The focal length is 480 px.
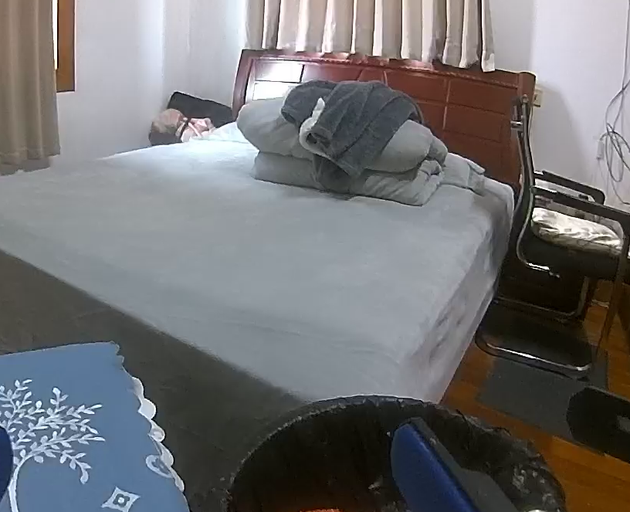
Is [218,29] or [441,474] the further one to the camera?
[218,29]

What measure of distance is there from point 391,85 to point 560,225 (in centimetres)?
127.0

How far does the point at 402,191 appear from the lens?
1615 millimetres

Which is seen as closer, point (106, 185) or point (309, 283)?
point (309, 283)

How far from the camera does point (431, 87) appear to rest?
7.728 ft

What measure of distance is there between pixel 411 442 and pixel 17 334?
123.5 centimetres

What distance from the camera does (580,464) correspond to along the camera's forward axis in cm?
111.3

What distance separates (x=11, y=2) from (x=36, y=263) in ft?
5.549

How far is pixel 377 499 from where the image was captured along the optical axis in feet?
1.637

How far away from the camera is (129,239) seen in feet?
3.441

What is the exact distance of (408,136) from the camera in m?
1.600

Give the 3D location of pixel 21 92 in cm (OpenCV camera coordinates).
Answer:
(-140.5, -85.7, 192.3)

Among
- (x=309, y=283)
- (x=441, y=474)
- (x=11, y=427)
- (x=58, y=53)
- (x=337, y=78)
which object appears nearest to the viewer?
(x=441, y=474)

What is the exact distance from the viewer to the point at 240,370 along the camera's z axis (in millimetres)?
684

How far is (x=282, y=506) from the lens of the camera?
0.420 meters

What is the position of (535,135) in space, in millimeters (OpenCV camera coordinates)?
(1188, -629, 2252)

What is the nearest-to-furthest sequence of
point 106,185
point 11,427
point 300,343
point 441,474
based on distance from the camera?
point 441,474 < point 11,427 < point 300,343 < point 106,185

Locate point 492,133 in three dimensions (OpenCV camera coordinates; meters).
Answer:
(0.927, -0.616, 2.252)

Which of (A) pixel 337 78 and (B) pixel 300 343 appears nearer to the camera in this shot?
(B) pixel 300 343

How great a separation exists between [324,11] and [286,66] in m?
0.427

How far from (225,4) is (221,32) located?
0.207 meters

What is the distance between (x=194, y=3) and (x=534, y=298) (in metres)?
2.797

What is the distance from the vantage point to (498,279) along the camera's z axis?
1.793 meters
